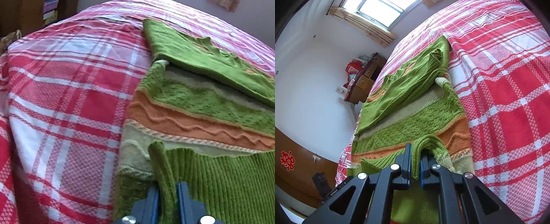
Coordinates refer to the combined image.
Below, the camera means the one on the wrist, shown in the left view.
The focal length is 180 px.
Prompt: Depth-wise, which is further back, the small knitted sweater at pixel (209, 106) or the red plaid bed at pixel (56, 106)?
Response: That's the small knitted sweater.

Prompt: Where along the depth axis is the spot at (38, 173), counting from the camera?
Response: Estimated at 9.8 cm.

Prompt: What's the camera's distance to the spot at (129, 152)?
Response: It's 12.5 cm away.

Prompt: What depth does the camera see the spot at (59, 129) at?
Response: The depth is 12.8 cm.

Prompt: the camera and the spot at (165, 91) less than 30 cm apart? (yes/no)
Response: yes

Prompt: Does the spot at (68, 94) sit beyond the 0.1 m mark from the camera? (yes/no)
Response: yes

